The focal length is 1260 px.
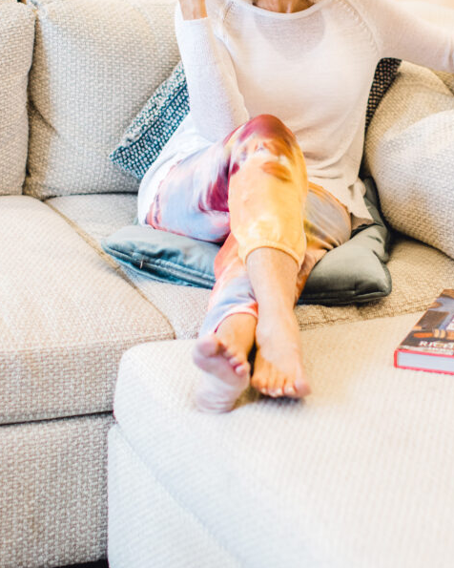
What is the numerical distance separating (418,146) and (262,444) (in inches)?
34.5

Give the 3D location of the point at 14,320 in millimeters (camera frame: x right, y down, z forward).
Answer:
(-316, 54, 1894)

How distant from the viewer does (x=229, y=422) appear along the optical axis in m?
1.59

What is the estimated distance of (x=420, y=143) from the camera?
2.22m

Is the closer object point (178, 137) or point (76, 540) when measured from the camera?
point (76, 540)

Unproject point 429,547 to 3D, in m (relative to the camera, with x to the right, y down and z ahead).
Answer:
(0.21, 0.27, 1.30)

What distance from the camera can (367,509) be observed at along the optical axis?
4.50 ft

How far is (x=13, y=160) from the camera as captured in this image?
2448mm

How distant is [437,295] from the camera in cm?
207

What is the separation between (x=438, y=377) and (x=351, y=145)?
0.76m

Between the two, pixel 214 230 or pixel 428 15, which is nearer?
pixel 214 230

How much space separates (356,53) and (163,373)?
0.87m

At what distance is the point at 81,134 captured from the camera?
2463mm

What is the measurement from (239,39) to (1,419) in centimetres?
84

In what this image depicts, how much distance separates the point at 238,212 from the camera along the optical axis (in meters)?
1.89

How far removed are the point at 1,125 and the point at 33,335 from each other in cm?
66

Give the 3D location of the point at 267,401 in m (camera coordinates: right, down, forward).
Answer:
(0.05, 0.15, 1.64)

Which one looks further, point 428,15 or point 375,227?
point 428,15

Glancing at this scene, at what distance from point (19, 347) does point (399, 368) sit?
551 millimetres

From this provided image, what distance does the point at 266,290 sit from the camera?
1.77m

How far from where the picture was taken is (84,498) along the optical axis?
194 centimetres
